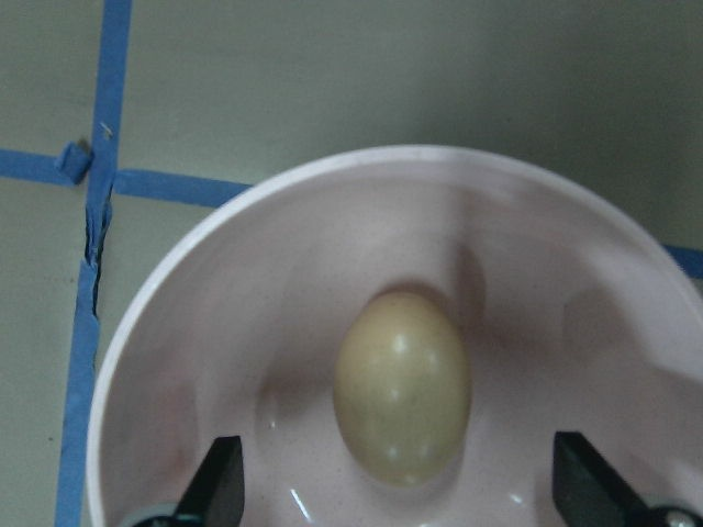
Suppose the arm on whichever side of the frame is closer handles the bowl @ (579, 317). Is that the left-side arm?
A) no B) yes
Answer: A
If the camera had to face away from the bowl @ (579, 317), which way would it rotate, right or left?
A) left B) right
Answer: A
